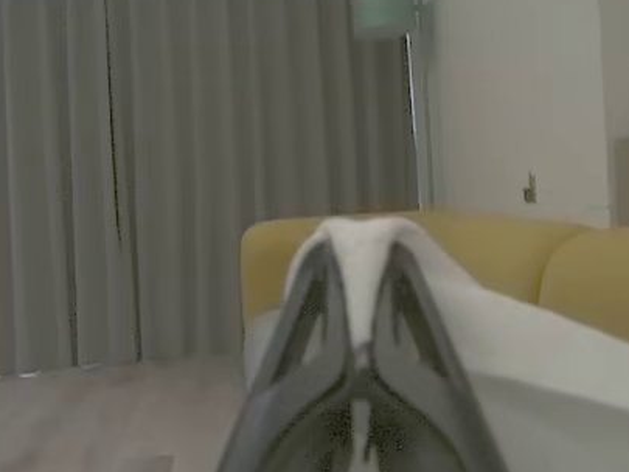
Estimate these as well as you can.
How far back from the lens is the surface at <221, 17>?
3.76 m

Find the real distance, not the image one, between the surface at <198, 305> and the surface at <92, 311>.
0.50 m

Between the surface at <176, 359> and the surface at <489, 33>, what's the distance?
2.15 m

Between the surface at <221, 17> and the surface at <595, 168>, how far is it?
2.32 m

